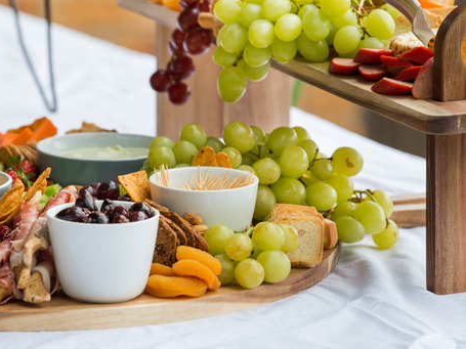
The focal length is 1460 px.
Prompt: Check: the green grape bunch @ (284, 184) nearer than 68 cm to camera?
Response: No.

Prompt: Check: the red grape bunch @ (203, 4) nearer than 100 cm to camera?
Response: No.

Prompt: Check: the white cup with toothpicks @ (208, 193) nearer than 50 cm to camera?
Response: No.

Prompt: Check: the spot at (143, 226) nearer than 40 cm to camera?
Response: No.

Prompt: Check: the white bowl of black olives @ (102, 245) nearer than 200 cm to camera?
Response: Yes.

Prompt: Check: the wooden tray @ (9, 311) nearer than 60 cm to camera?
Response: No.

